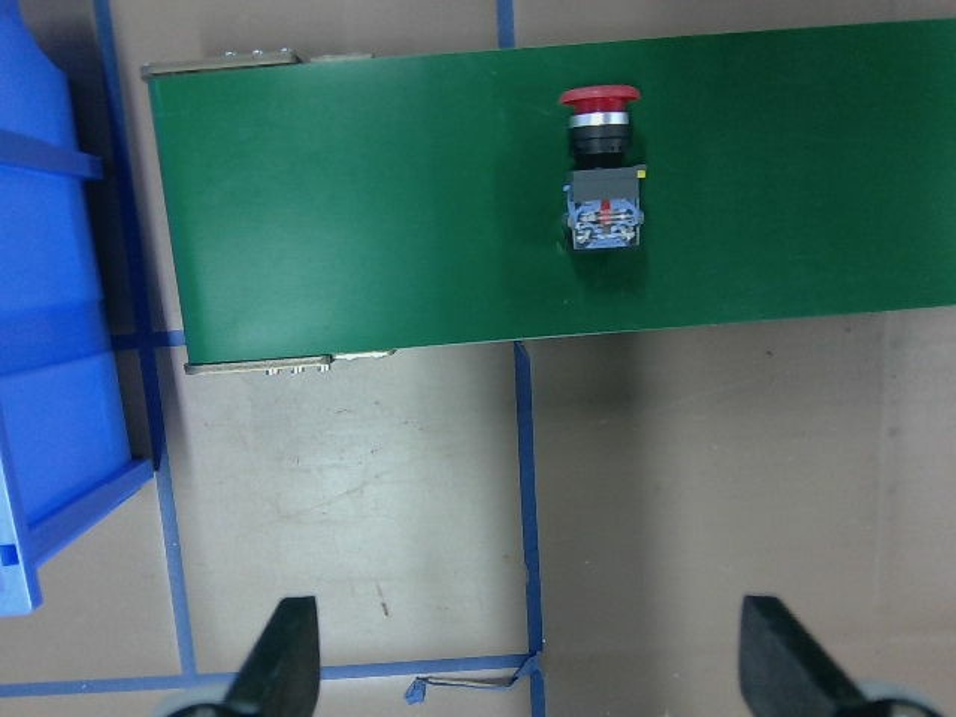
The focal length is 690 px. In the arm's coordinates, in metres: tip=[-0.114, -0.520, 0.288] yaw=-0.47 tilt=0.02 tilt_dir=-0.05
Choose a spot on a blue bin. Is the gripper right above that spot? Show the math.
Blue bin: at (67, 469)
Going straight down, the gripper lands at: (495, 402)
Error right in the picture: about -0.236 m
Error up in the picture: about -0.018 m
Picture right, in the arm's axes = (cos(yaw), sin(yaw)) = (cos(-0.47), sin(-0.47)) = (0.892, -0.453)
Picture up, in the arm's axes = (-sin(yaw), cos(yaw)) = (0.453, 0.892)
Move = error right * picture right + error up * picture up = -0.236 * (0.892, -0.453) + (-0.018) * (0.453, 0.892) = (-0.219, 0.091) m
New position = tip + move = (-0.114, -0.520) + (-0.219, 0.091) = (-0.333, -0.429) m
Distance to move = sqrt((-0.219)^2 + 0.091^2) = 0.237 m
Lined up (within 0.02 m)? 0.237 >= 0.02, so no
